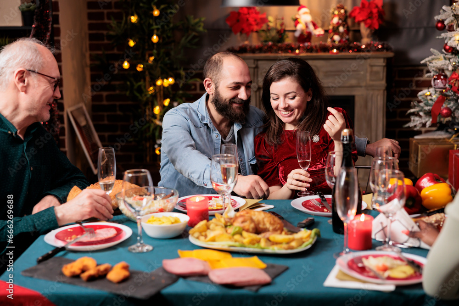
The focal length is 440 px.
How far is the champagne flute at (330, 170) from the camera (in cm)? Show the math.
Edge pixels: (330, 151), (331, 188)
Physical size across the line of sight ≈ 12.3 cm
Size in pixels = sqrt((331 - 330)^2 + (188 - 151)^2) = 37 px
Depth = focal length * physical size / size in pixels = 440 * 12.3 / 37 = 146.3 cm
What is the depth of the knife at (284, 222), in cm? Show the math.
Edge pixels: (268, 212), (298, 231)
Physical size across the line of sight ≈ 10.8 cm
Size in pixels = sqrt((298 - 268)^2 + (231 - 212)^2) = 36 px
Depth = focal length * physical size / size in pixels = 440 * 10.8 / 36 = 132.0 cm
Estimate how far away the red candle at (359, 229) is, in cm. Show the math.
Edge pixels: (361, 213), (361, 250)
Physical size across the line of sight ≈ 9.9 cm
Size in pixels = 250 - 213 = 37 px
Depth = focal length * physical size / size in pixels = 440 * 9.9 / 37 = 117.7 cm
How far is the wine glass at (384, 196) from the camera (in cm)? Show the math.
Edge pixels: (392, 169), (384, 250)
Physical size across the line of sight ≈ 21.8 cm
Size in pixels = sqrt((392 - 384)^2 + (250 - 169)^2) = 81 px
Depth = focal length * physical size / size in pixels = 440 * 21.8 / 81 = 118.4 cm
